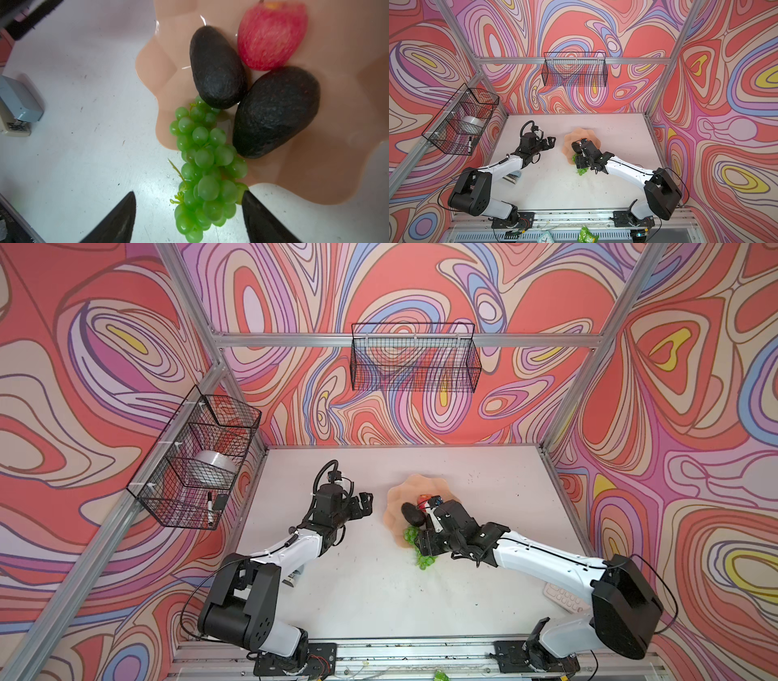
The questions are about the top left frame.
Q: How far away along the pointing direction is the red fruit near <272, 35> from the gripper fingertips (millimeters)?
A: 64mm
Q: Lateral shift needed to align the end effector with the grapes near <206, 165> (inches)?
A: 0.8in to the right
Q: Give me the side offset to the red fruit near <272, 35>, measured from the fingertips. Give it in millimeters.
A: 70mm to the right
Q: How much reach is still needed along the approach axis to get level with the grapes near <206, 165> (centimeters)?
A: 3.4cm
